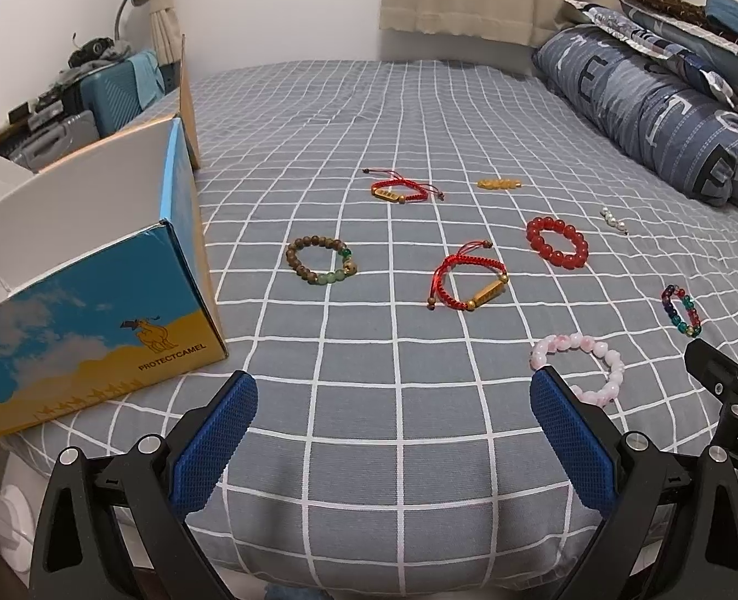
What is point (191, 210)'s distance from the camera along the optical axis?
0.836ft

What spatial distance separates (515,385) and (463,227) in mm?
181

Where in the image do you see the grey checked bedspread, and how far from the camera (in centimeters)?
(396,102), 76.2 centimeters

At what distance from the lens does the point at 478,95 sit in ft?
2.684

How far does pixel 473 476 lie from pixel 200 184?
0.465 metres

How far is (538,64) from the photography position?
0.904 metres

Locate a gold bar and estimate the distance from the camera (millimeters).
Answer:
[467,284], 267 millimeters

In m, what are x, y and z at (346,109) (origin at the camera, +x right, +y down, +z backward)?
(-0.059, -0.446, -0.705)

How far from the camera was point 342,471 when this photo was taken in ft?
0.531

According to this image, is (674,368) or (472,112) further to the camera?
(472,112)

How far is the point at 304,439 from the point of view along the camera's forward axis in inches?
6.87

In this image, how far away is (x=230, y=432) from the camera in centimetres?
9.0

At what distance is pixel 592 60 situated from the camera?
603mm

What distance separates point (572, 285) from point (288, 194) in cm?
32.2

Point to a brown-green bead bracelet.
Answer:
(319, 261)

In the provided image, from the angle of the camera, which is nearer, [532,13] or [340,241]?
[340,241]

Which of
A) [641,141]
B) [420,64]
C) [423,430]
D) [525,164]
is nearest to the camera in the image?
[423,430]

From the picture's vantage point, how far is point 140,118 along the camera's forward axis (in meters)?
0.804

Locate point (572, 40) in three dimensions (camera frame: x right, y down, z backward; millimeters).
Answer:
(642, -832, -691)

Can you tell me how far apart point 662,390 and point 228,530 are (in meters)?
0.300
